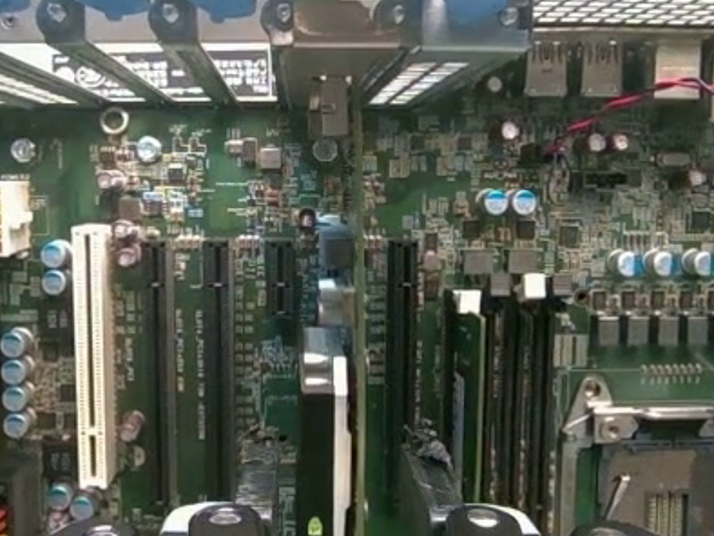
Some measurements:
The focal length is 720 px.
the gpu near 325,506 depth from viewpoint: 17.4 centimetres
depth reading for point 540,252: 24.7 centimetres
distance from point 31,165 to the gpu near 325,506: 14.6 centimetres
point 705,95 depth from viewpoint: 22.0 centimetres
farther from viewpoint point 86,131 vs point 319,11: point 86,131
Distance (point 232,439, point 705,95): 18.6 centimetres
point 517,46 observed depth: 13.1 centimetres
